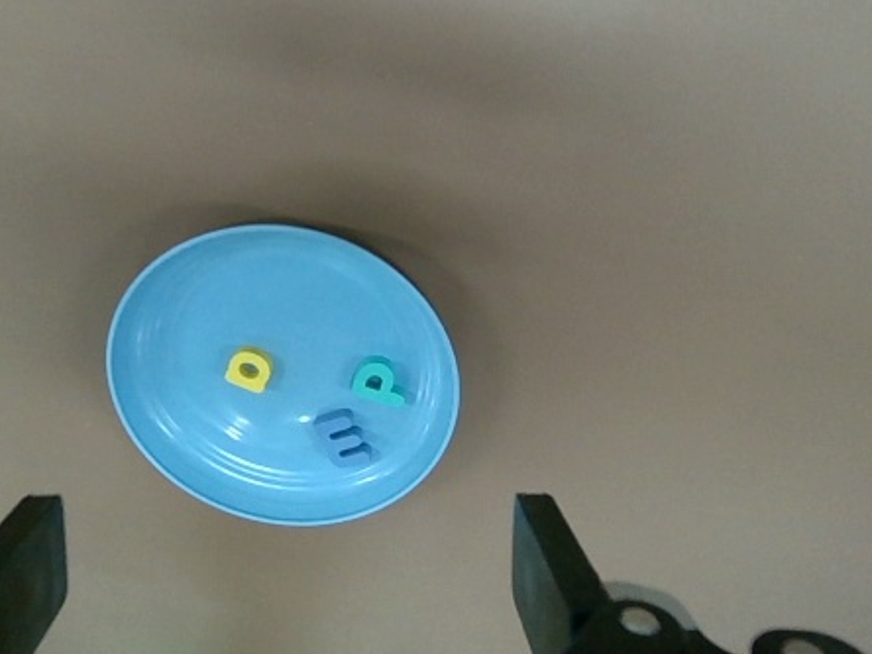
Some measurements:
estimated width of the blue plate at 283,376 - 0.197 m.
